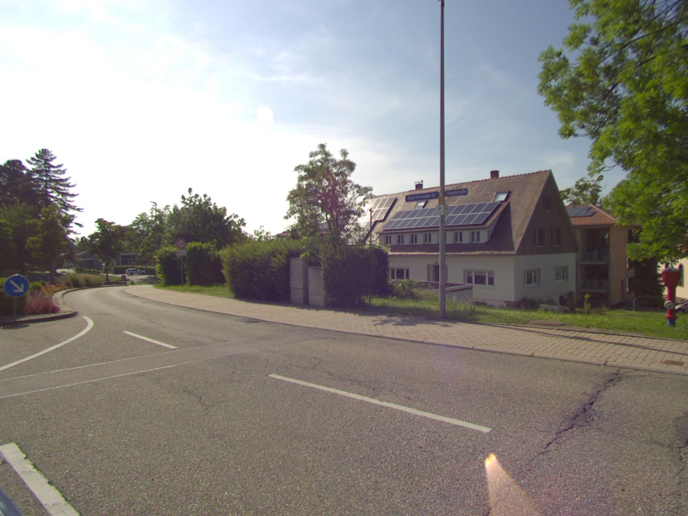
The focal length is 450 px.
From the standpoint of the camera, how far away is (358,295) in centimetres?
1420

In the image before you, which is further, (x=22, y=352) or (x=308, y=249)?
(x=308, y=249)

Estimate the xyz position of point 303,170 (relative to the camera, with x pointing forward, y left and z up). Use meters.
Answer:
(15.33, 1.39, 2.91)

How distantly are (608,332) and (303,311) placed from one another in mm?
7807

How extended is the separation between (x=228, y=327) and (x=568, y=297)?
3584cm

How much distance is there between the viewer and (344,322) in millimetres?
10817

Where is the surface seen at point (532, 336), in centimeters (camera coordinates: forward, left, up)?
(809, -337, -137)

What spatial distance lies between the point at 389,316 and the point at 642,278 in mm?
74602

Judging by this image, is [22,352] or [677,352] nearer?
[677,352]

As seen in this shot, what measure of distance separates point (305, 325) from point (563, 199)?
33067 mm

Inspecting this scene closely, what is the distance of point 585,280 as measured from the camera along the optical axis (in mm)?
53845

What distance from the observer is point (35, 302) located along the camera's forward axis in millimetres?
13340

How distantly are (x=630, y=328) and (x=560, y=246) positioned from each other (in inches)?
1211

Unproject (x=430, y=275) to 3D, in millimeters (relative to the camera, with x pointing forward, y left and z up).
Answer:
(39197, -7506, -1470)

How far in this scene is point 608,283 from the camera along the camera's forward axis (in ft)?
183

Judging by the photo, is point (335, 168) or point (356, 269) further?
point (335, 168)

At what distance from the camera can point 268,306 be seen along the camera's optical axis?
14698 millimetres

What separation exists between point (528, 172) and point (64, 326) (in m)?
35.1

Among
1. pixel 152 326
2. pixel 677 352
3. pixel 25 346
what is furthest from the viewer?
pixel 152 326

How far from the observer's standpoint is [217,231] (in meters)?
42.7

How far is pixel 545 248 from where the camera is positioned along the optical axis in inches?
1413

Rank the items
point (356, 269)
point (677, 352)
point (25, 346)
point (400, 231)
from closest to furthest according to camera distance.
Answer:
point (677, 352)
point (25, 346)
point (356, 269)
point (400, 231)

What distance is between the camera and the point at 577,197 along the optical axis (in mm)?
74836
